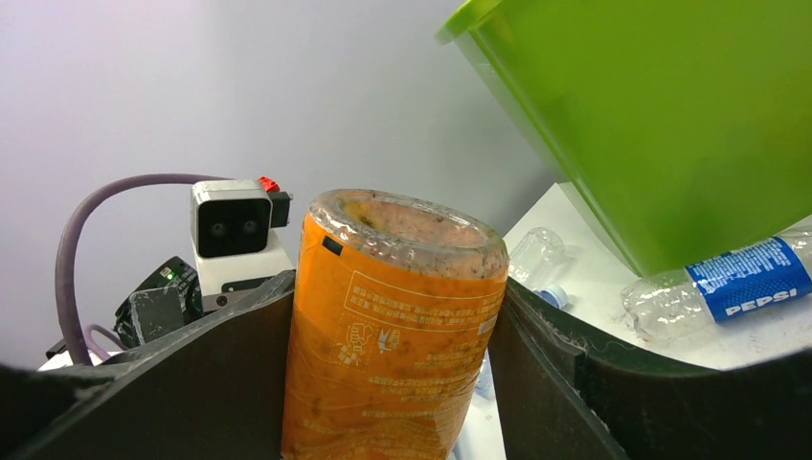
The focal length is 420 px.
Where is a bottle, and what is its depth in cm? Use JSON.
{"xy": [751, 278], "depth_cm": 36.1}
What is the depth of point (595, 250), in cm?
60.8
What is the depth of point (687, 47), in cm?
36.0
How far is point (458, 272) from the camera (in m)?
0.10
